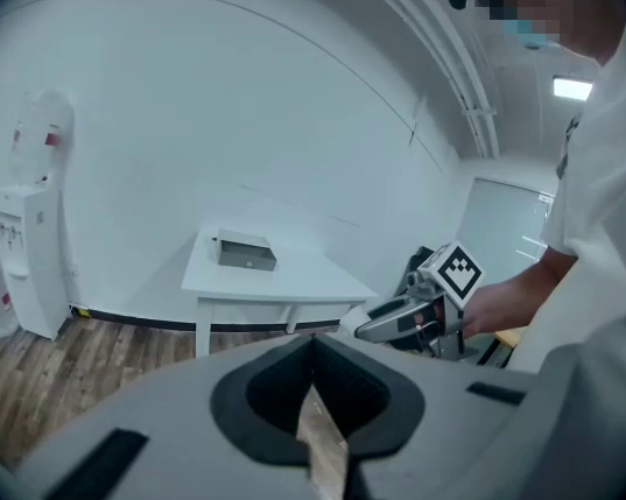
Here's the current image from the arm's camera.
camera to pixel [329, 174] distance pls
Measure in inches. ~41.9 in
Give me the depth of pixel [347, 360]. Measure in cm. ~7.6 cm
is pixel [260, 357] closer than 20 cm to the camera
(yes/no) yes
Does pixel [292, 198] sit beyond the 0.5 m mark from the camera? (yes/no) yes
